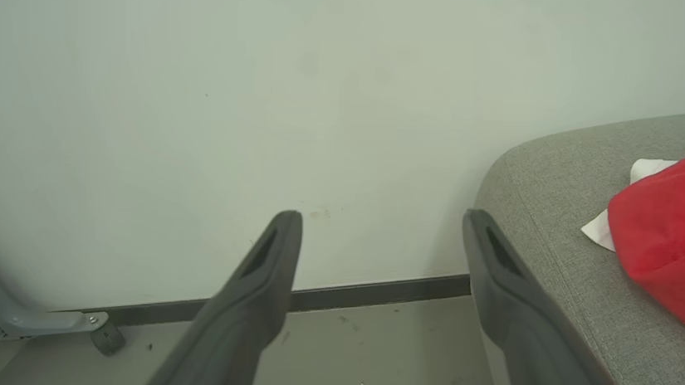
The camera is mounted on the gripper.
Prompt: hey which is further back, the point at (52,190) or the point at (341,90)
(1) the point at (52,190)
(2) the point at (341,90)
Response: 1

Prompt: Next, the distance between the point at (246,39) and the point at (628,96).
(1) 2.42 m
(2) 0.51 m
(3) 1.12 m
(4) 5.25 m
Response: 2

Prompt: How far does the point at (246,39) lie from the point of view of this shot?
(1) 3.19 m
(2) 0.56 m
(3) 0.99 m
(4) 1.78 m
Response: 2

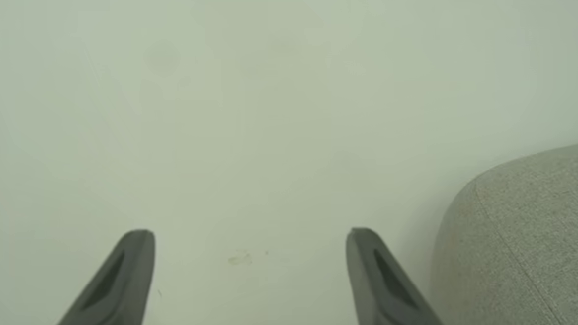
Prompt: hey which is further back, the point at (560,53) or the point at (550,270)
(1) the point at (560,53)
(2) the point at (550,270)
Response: 1

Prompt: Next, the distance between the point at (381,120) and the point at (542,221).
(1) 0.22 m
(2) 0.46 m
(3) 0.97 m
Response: 1

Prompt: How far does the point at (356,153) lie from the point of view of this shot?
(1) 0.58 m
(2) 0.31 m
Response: 1

